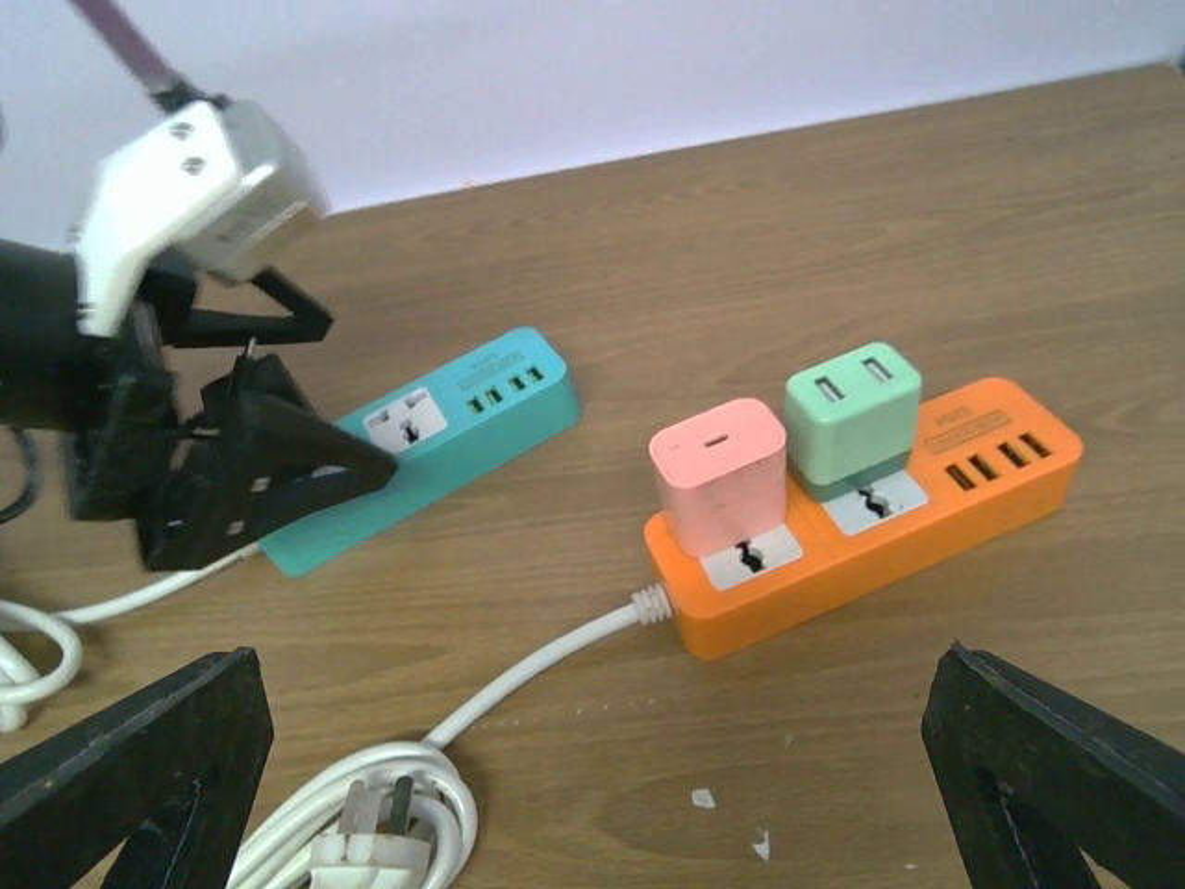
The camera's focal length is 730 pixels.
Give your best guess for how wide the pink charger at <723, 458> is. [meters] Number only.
0.042
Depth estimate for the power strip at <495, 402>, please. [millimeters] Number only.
333
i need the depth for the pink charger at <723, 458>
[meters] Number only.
0.231
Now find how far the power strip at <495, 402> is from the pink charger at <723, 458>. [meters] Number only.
0.135
